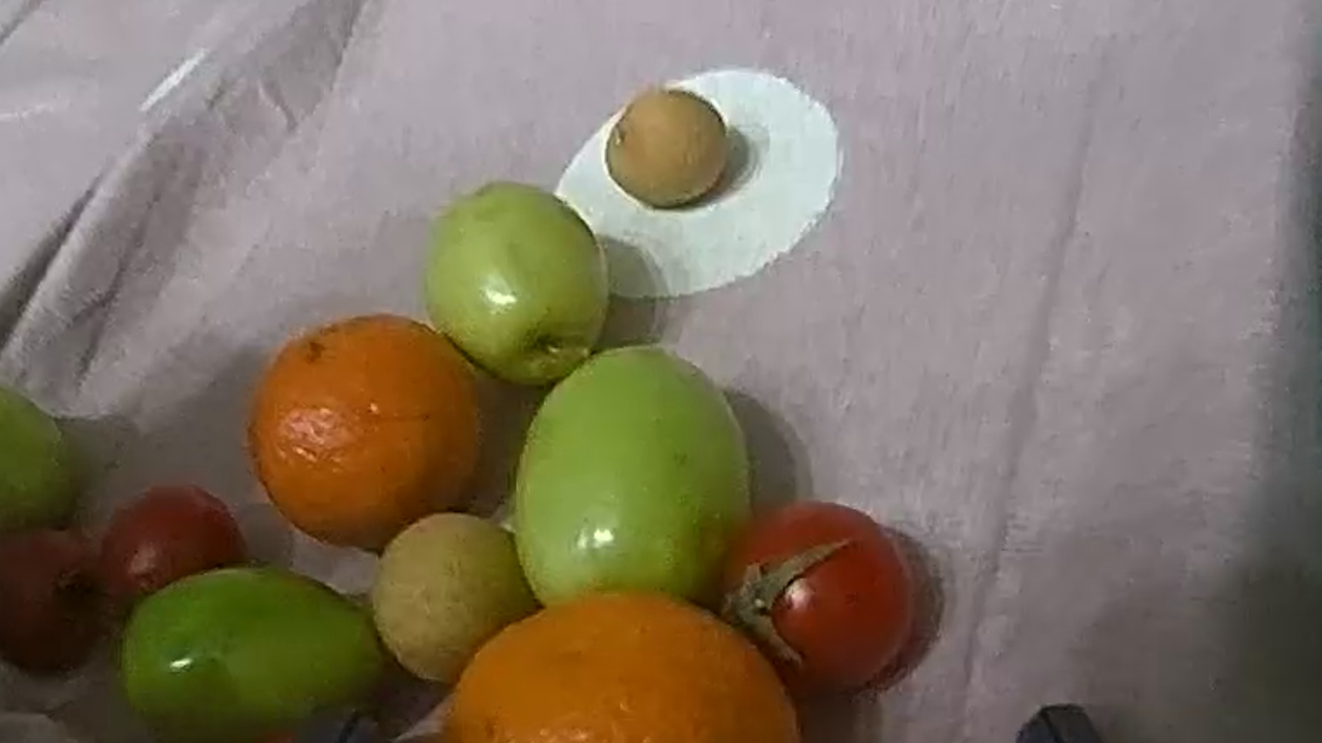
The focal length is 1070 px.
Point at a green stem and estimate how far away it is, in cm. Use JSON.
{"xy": [789, 603], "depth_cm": 14.1}
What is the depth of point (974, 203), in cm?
20.3
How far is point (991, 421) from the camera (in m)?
0.167
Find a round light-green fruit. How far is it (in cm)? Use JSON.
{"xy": [518, 281], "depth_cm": 18.9}
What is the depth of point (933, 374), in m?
0.180
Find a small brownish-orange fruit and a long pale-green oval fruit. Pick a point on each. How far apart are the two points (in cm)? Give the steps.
Small brownish-orange fruit: pixel (667, 149), depth ≈ 22.1 cm
Long pale-green oval fruit: pixel (635, 473), depth ≈ 15.2 cm
Gap across the image ≈ 6.8 cm
Depth gap = 22.1 - 15.2 = 6.9 cm
Straight-line distance = √(gap across the image² + depth gap²) = √(6.8² + 6.9²) = 9.7 cm
